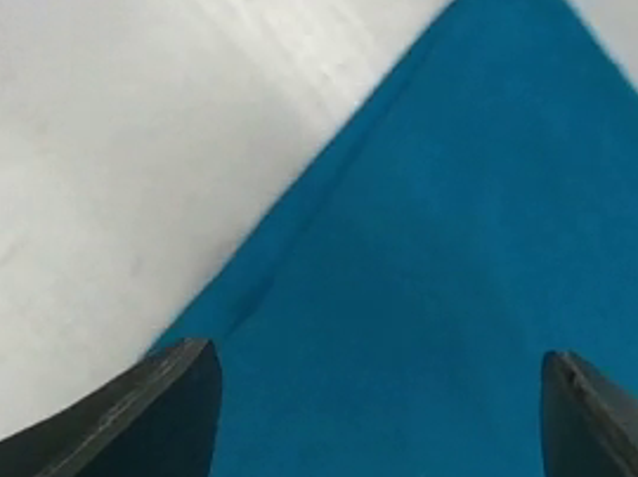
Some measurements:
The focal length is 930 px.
The spot at pixel column 88, row 324 appears at a camera distance of 281 mm.
From the viewpoint of this photo, the spot at pixel column 88, row 270 is 279 mm away.
The range from the camera to the spot at pixel column 8, row 456 is 99 mm.
The spot at pixel column 511, row 379 appears at a camera distance of 289 mm.
By my estimate, the spot at pixel column 31, row 416 is 284 mm from the camera.
Along the camera's viewing axis, the spot at pixel column 459, row 114 is 278 mm out.
Looking through the camera, the spot at pixel column 22, row 183 is about 275 mm away.
